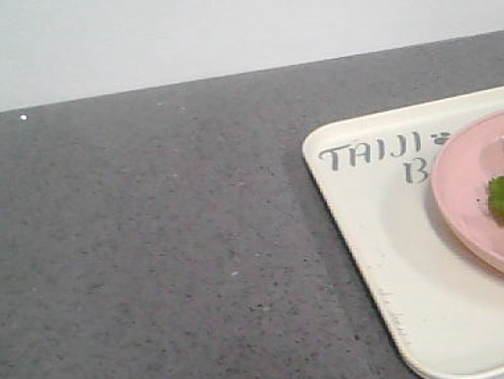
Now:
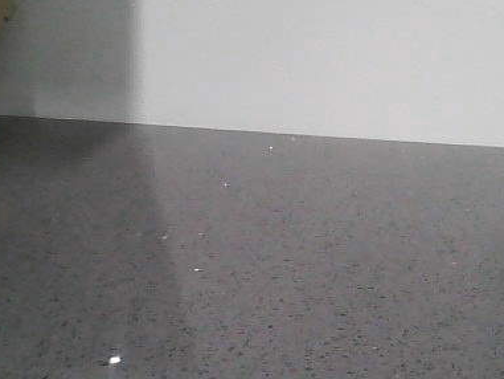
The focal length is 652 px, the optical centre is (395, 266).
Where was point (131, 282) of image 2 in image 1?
out of view
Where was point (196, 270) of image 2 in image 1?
out of view
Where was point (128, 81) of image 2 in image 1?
out of view
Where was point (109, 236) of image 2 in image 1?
out of view
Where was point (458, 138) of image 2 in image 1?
[219, 67]
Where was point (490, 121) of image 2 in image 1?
[248, 41]
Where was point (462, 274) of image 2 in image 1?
[244, 288]
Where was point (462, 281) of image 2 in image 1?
[245, 298]
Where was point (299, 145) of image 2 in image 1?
[33, 127]
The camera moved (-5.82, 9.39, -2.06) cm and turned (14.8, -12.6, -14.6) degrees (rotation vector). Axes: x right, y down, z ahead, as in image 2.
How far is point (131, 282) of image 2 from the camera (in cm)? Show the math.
Same point in image 1: out of view, so can't triangulate
Estimated depth ~ 36.2 cm
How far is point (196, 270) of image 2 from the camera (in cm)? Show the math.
Same point in image 1: out of view, so can't triangulate
Estimated depth ~ 38.1 cm
